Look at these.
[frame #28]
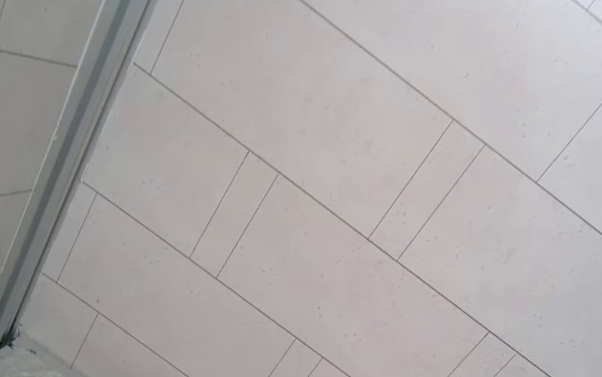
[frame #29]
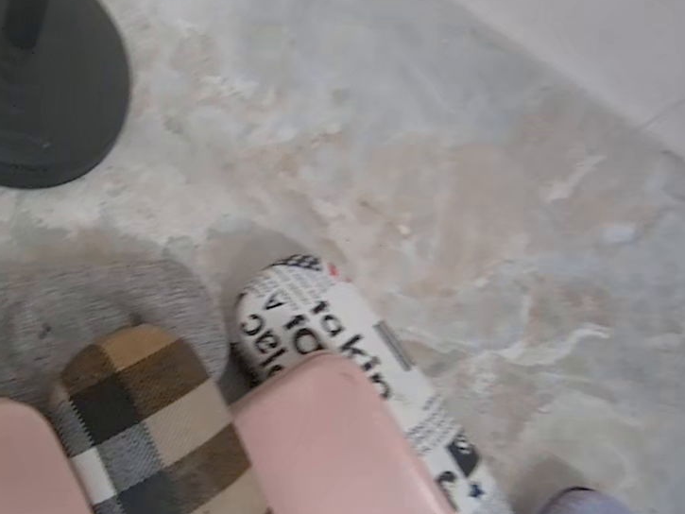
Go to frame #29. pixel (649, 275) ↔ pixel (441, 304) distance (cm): 16.7
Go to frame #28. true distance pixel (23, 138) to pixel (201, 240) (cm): 19.5
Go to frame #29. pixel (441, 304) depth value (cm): 37.5
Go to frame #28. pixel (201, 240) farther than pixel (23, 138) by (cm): 10.1
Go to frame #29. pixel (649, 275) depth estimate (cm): 48.4
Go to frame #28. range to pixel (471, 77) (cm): 50.1
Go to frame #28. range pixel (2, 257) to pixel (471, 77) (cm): 49.3
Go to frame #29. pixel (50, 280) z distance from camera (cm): 21.4
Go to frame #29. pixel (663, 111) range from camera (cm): 56.2
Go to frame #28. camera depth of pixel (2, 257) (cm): 50.9
